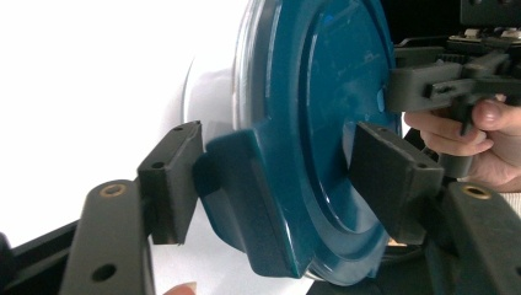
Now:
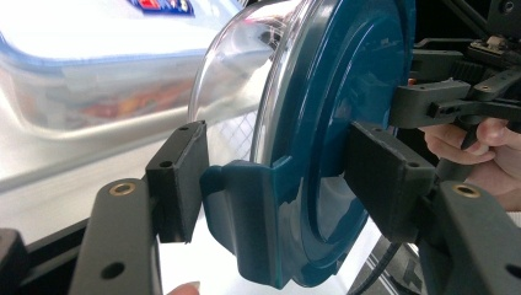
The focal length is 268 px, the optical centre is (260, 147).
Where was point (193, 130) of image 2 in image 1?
on the gripper
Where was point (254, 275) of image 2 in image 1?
on the gripper
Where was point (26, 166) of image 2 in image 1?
out of view
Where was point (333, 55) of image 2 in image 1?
moved
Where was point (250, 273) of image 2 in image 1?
on the gripper
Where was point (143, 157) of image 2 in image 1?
out of view
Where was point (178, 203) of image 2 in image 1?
on the gripper
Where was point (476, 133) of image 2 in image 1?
moved
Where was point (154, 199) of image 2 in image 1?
on the gripper
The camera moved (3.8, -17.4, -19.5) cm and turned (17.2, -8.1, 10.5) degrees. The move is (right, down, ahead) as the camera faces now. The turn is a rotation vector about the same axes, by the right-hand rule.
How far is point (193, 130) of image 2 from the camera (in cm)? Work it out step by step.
Match in image 1: it moves with the camera, so can't triangulate
Estimated depth: about 9.9 cm
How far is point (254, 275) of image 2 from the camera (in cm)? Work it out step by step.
Match in image 1: it moves with the camera, so can't triangulate
Estimated depth: about 9.6 cm
